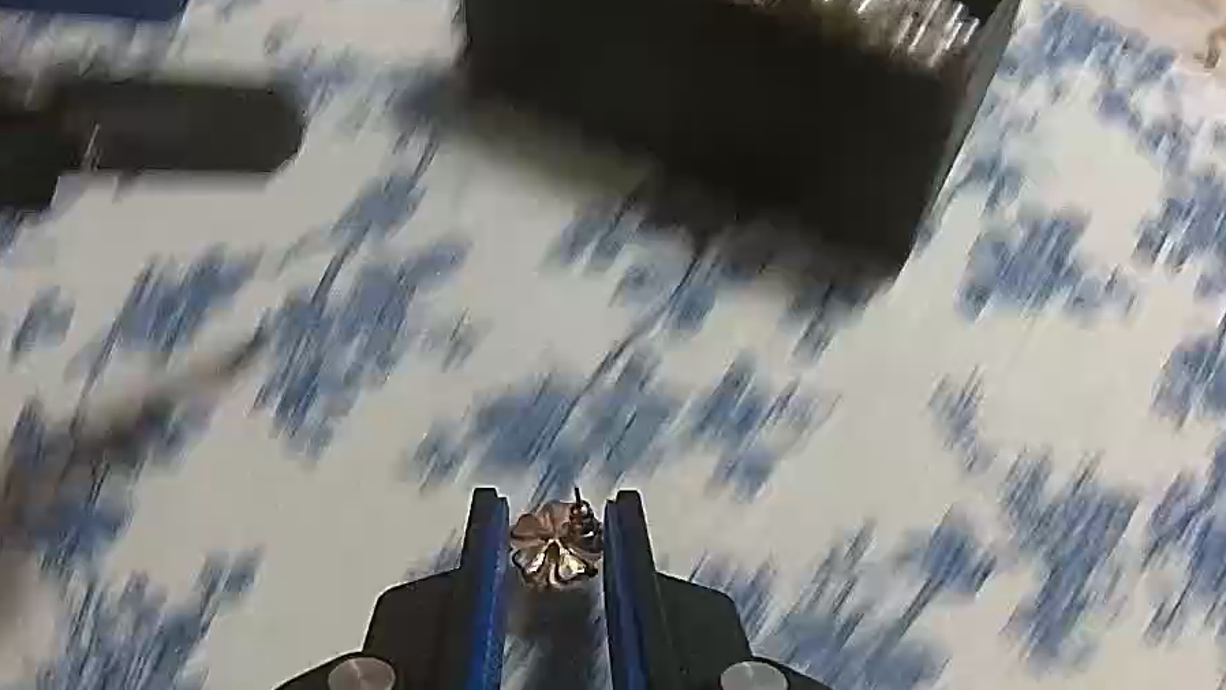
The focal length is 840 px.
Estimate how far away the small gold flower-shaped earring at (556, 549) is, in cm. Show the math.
True size ~ 1.4 cm
Edge pixels: (556, 502), (556, 588)
Size in pixels = 588 - 502 = 86 px
Depth = focal length * true size / size in pixels = 840 * 1.4 / 86 = 13.7 cm
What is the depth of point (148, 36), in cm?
26.9
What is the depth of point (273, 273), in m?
0.189
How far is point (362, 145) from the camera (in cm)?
21.9
